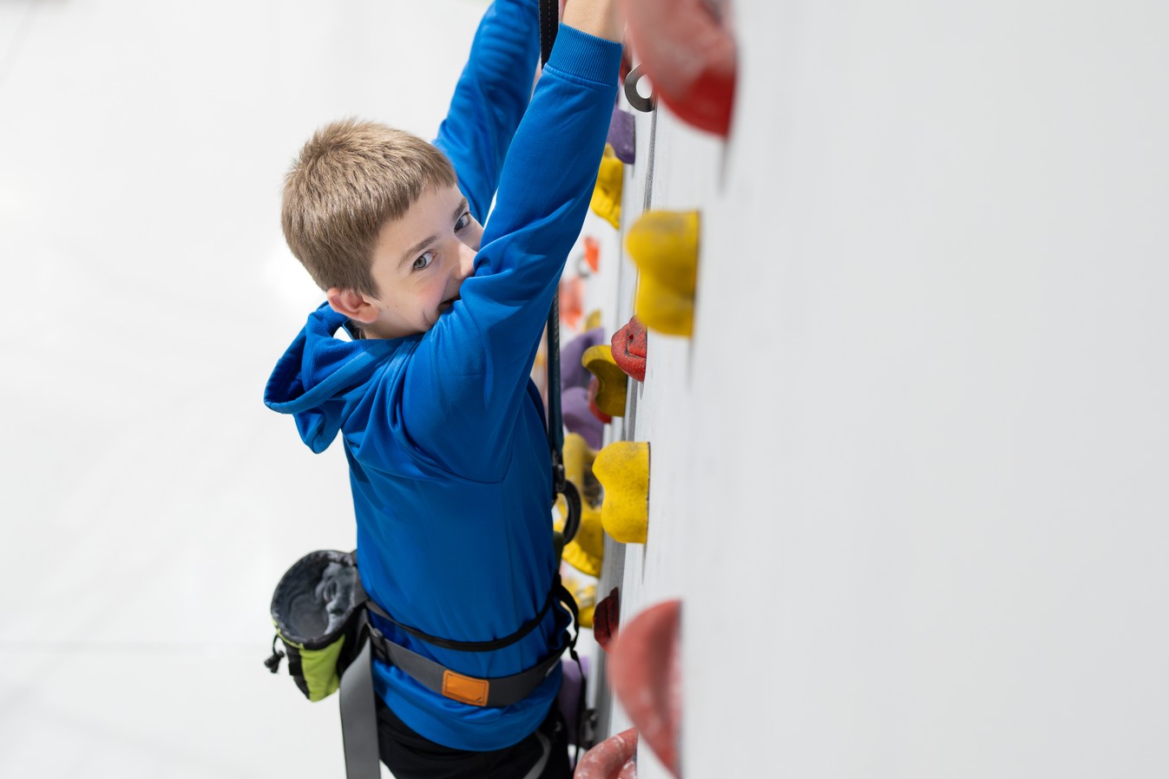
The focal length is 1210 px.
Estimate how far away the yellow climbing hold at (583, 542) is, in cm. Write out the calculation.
Endpoints: (599, 509), (577, 569)
Real span ≈ 6.9 cm
Span in the image = √((599 − 577)² + (569 − 509)²) = 64 px
Depth = focal length × real span / span in the image = 1210 × 6.9 / 64 = 130.5 cm
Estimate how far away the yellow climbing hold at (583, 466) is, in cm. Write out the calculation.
Endpoints: (575, 432), (587, 504)
Real span ≈ 8.2 cm
Span in the image = √((587 − 575)² + (504 − 432)²) = 73 px
Depth = focal length × real span / span in the image = 1210 × 8.2 / 73 = 135.9 cm
